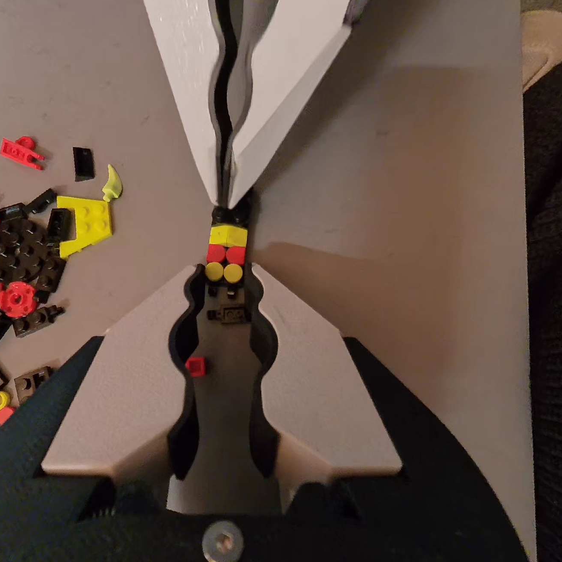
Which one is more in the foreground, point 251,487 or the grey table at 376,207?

point 251,487

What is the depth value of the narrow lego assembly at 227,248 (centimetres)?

14.9 centimetres

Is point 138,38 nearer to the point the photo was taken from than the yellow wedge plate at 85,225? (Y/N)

N

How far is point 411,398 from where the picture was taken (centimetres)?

8.2 centimetres

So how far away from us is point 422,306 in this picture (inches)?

6.2 inches

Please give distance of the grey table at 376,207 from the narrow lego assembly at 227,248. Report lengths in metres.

0.070 metres

